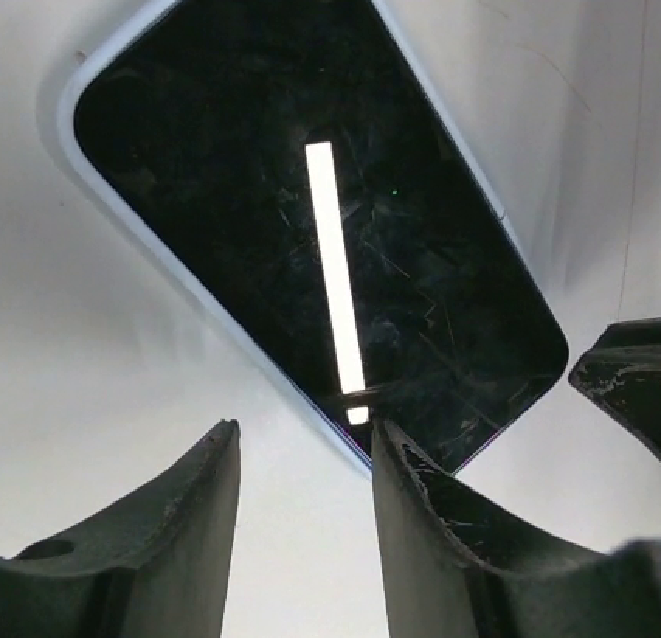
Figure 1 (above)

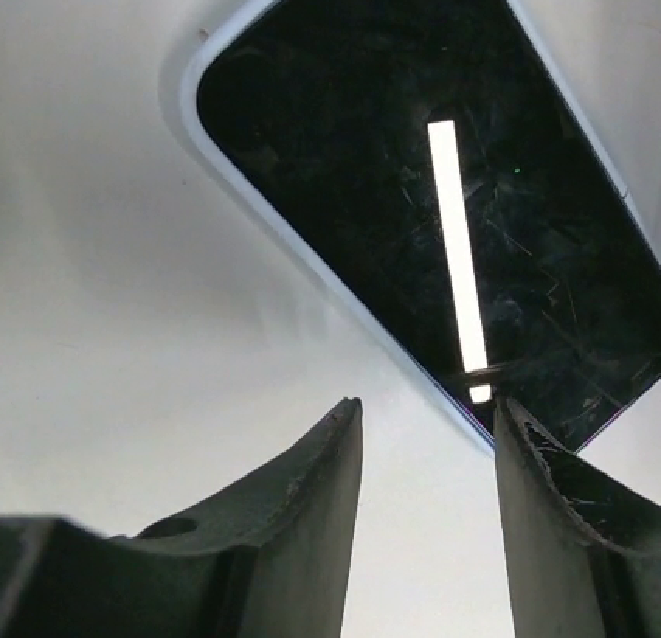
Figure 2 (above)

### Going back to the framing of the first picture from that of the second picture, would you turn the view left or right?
right

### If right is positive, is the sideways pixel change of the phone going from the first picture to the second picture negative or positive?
positive

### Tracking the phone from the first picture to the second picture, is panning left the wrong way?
yes

